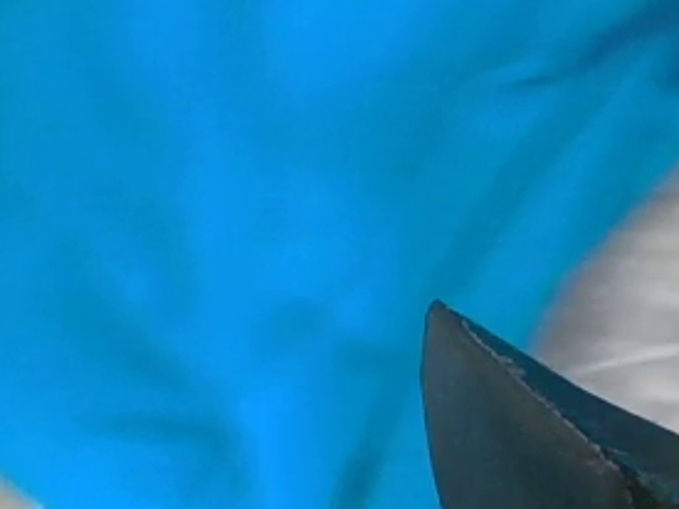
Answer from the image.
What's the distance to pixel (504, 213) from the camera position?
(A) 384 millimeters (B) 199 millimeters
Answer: (B) 199 millimeters
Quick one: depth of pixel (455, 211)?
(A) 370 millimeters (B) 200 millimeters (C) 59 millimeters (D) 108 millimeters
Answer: (B) 200 millimeters
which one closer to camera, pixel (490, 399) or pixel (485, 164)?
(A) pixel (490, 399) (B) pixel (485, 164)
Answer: (A) pixel (490, 399)
